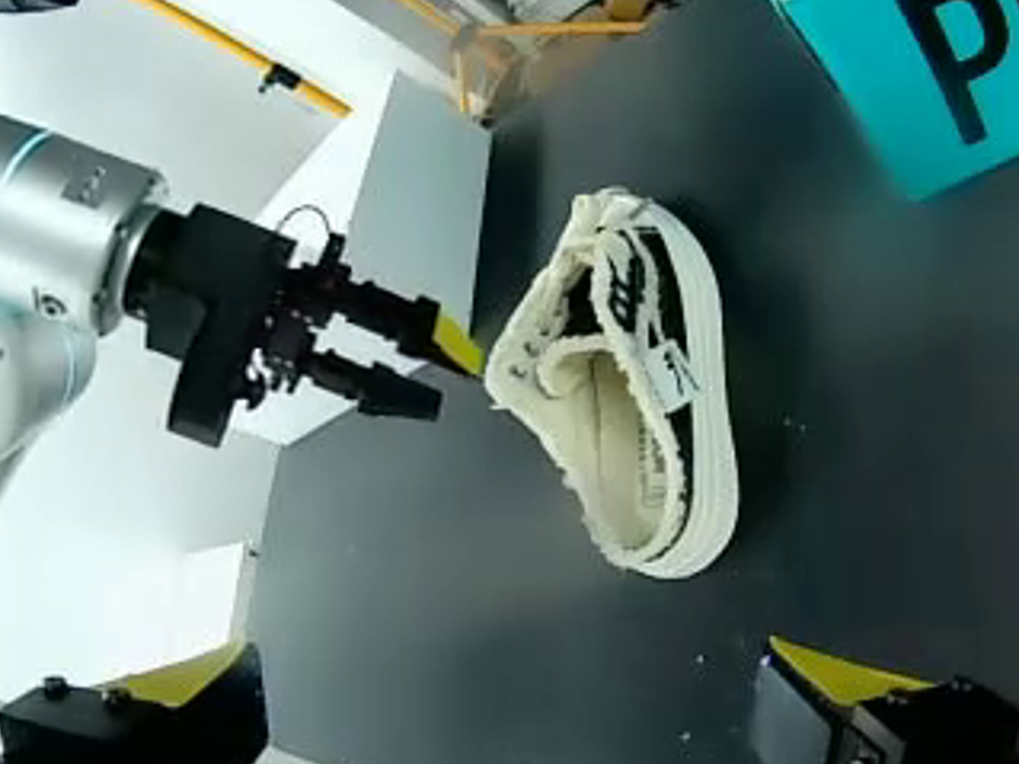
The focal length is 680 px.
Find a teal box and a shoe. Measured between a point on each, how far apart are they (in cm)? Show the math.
Teal box: at (969, 17), depth ≈ 20.5 cm
Shoe: at (598, 394), depth ≈ 36.2 cm
Gap in the image plane ≈ 22.4 cm
Depth gap = 36.2 - 20.5 = 15.7 cm
Total distance = √(gap in the image plane² + depth gap²) = √(22.4² + 15.7²) = 27.4 cm
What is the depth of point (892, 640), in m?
0.256
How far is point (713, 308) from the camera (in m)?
0.347
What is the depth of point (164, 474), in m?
1.532
